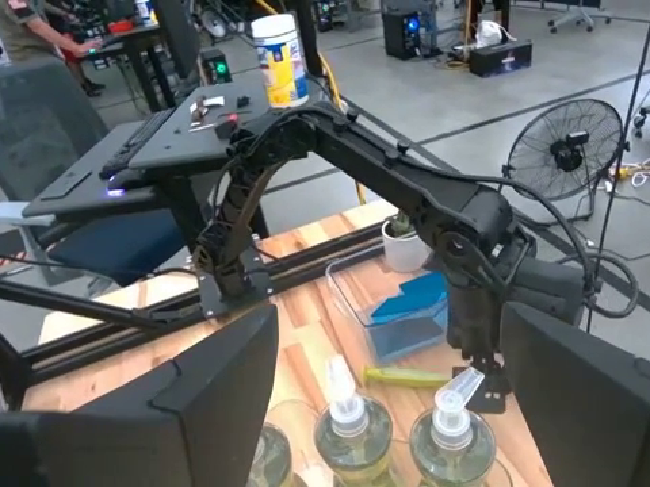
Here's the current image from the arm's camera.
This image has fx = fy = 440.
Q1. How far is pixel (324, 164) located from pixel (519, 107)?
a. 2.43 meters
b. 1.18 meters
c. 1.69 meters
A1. c.

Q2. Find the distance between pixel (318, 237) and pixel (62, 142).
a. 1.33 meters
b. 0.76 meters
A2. a.

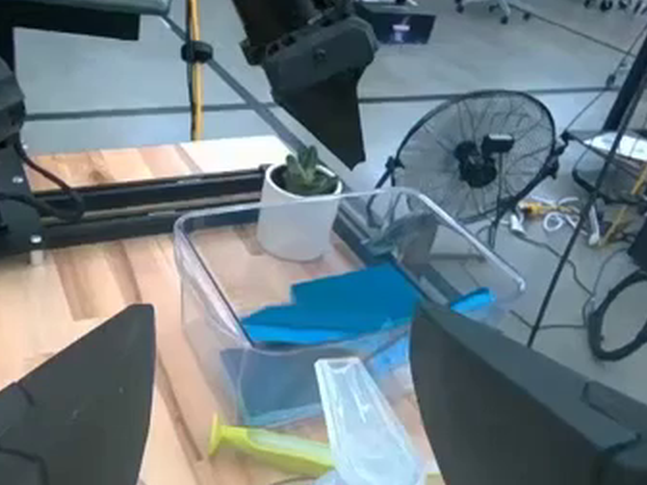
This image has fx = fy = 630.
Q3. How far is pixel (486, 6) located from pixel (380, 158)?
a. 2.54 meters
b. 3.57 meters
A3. b.

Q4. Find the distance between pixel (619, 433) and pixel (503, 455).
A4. 0.02 meters

